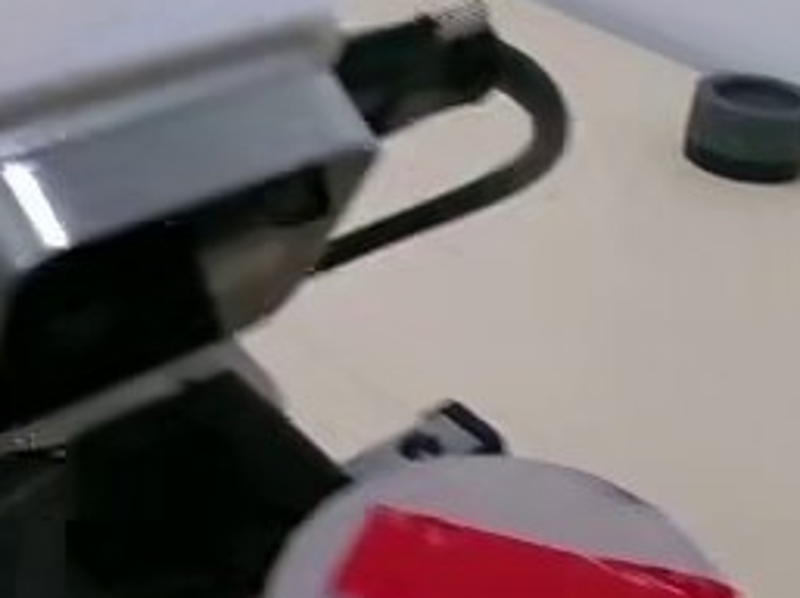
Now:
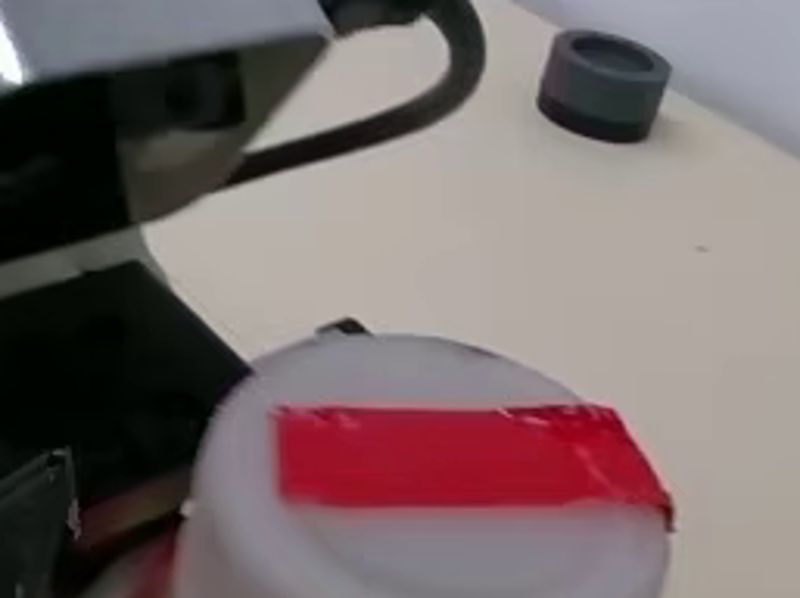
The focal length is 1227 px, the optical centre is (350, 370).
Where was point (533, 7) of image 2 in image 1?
[671, 53]
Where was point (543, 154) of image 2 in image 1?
[686, 203]
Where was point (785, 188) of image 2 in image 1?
out of view
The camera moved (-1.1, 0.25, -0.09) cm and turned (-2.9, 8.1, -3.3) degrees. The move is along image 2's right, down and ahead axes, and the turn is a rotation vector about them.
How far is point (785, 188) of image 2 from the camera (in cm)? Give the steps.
In image 1: out of view, so can't triangulate
Depth ≈ 65.5 cm
